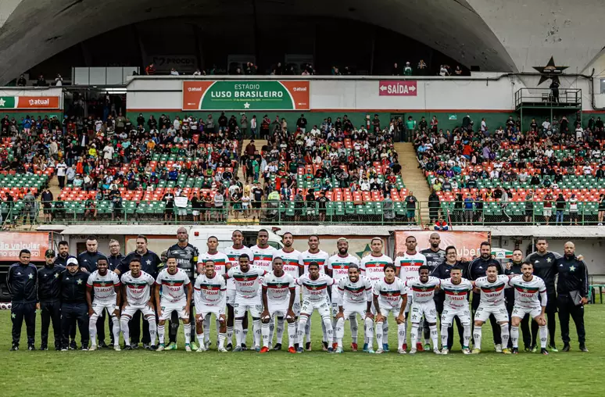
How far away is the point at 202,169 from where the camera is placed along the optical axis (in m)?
41.2

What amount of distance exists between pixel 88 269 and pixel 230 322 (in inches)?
118

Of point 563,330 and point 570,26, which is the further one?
point 570,26

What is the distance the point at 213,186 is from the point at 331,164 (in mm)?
6433

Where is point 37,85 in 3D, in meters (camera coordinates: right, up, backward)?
(-15.56, 6.62, -49.94)

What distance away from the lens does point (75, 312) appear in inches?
628

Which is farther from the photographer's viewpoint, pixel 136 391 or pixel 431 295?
pixel 431 295

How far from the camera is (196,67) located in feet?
191

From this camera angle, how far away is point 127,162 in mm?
42469

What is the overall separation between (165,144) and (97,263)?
92.4 ft

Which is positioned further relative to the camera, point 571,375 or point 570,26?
point 570,26

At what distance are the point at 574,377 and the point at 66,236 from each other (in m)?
26.1

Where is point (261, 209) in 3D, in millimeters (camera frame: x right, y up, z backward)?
(-1727, -477, -35844)

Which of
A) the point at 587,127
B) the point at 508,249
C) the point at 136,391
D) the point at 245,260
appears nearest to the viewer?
the point at 136,391

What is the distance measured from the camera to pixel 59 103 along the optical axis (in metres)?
49.3

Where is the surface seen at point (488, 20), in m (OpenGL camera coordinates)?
(10.17, 9.74, -46.66)

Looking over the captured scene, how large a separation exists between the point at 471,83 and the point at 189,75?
16.3 meters

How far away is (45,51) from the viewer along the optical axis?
53.5 m

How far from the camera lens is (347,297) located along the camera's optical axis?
52.5 feet

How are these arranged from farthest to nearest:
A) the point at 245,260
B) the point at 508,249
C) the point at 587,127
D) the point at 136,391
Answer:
the point at 587,127 > the point at 508,249 > the point at 245,260 > the point at 136,391

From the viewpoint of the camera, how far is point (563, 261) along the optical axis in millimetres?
16594

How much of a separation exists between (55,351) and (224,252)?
4.03 metres

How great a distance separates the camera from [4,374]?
42.9 ft
